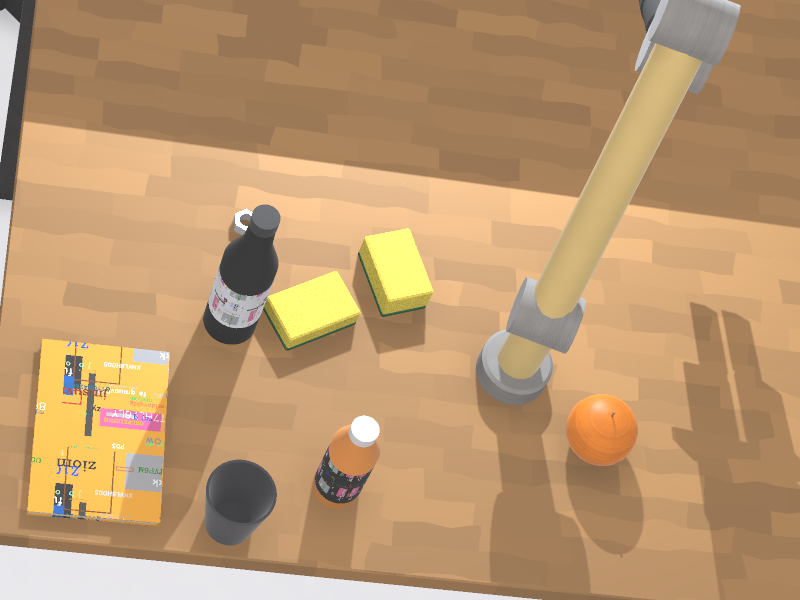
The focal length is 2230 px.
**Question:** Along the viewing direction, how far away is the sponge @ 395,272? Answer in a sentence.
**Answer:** The sponge @ 395,272 is at a depth of 2.52 m.

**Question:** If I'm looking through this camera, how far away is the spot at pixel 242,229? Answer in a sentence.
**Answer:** Measured from the camera, the spot at pixel 242,229 is 2.53 m away.

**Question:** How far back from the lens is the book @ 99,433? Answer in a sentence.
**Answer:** The depth of the book @ 99,433 is 2.37 m.

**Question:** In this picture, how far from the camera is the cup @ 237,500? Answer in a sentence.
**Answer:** The cup @ 237,500 lies at roughly 2.37 m from the camera.

